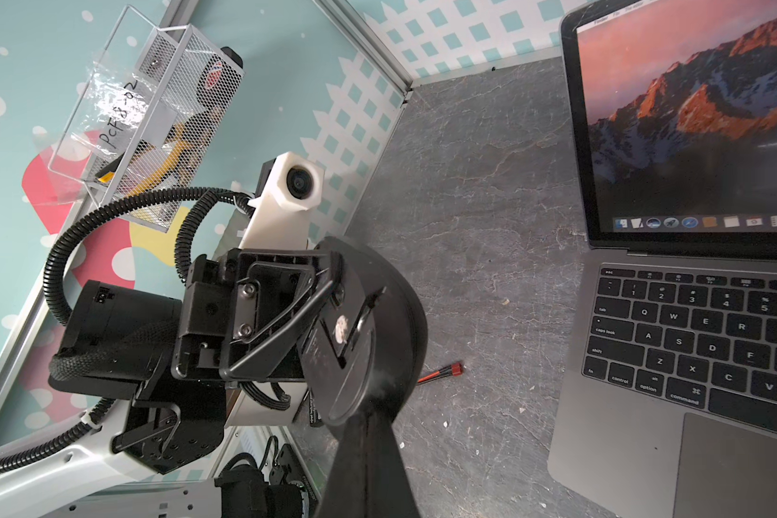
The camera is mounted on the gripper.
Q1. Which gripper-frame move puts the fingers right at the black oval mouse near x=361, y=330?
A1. Left by 0.3 cm, up by 1.8 cm and forward by 2.7 cm.

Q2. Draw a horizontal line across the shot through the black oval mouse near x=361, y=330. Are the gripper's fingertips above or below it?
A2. Below.

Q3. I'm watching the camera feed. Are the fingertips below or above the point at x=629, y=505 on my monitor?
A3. Above.

